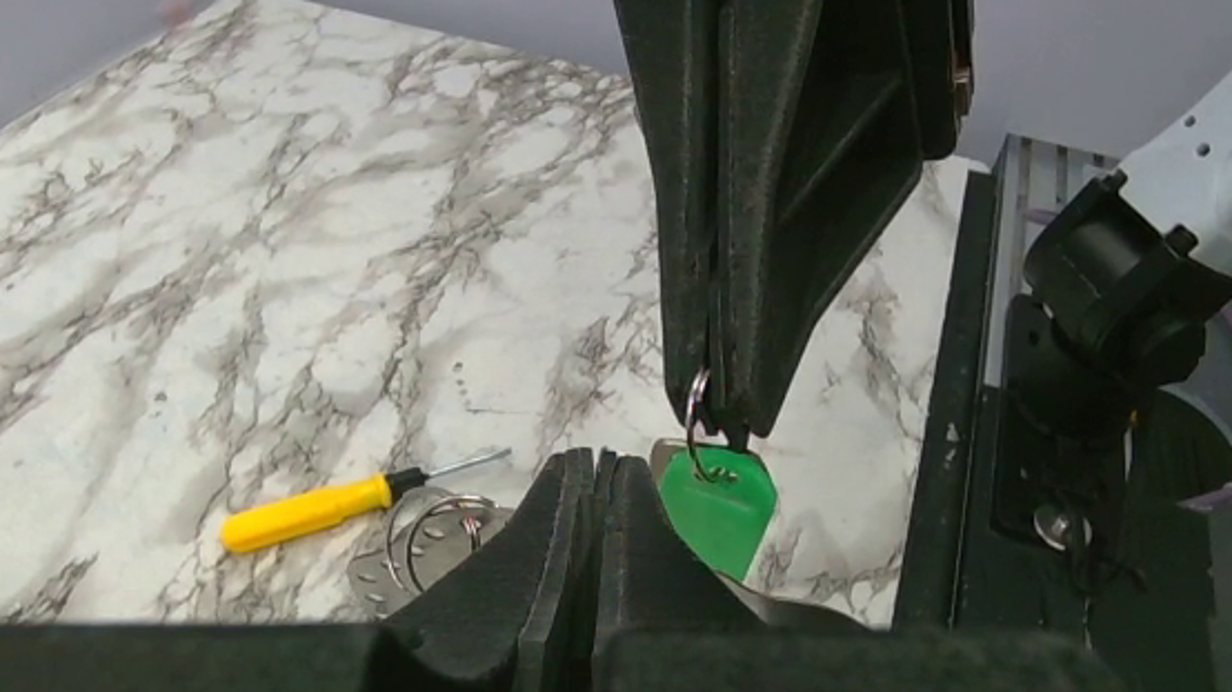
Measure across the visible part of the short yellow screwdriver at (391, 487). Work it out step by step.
Physical size ≈ 14.9 cm
Endpoints: (221, 539), (510, 452)
Apparent size = √((510 - 221)² + (539 - 452)²) = 302 px
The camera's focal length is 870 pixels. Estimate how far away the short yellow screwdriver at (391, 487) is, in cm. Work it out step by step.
Depth = focal length · physical size / apparent size = 870 · 14.9 / 302 = 42.9 cm
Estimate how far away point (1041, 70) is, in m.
0.68
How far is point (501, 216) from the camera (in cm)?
62.3
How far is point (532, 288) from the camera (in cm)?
57.4
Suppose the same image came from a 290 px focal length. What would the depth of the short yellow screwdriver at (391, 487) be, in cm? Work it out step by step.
Depth = focal length · physical size / apparent size = 290 · 14.9 / 302 = 14.3 cm
